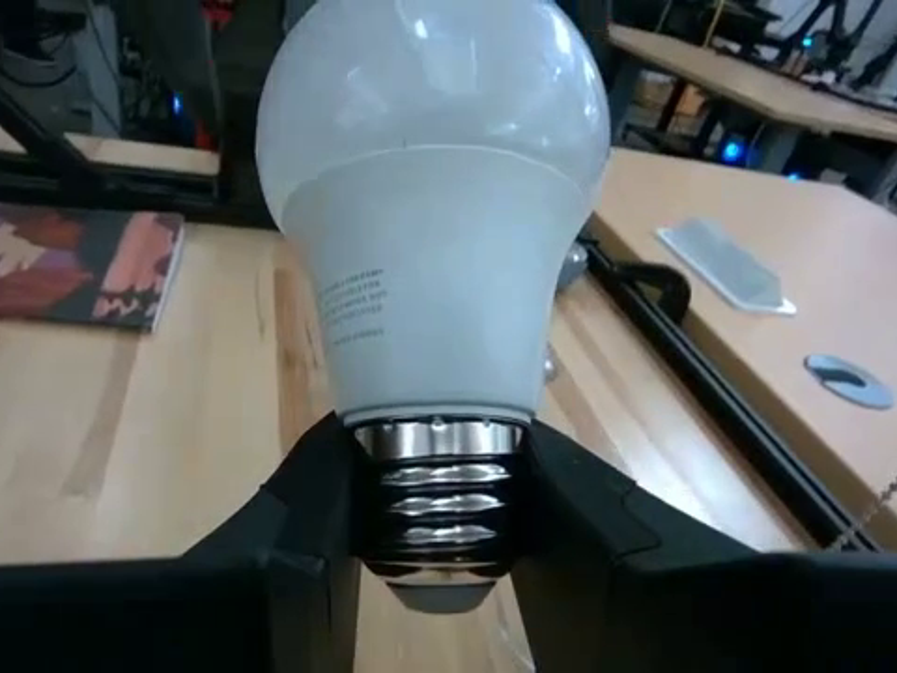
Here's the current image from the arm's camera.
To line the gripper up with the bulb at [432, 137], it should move five millimetres to the left and fifty-one millimetres up.
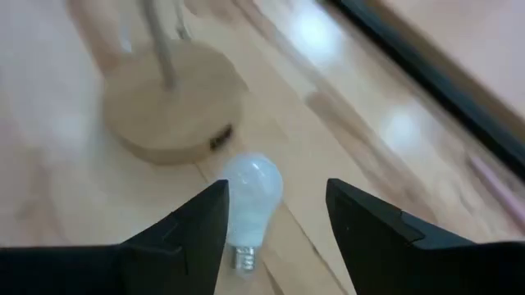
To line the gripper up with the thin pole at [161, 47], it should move ninety-six millimetres to the left and fifty-four millimetres up.
